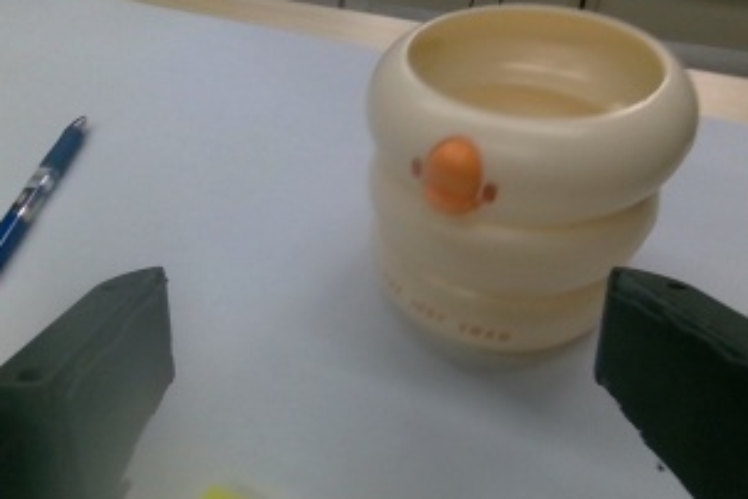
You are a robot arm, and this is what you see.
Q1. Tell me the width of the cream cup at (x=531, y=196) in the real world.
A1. 8.9 cm

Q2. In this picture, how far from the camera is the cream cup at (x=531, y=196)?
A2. 14.6 cm

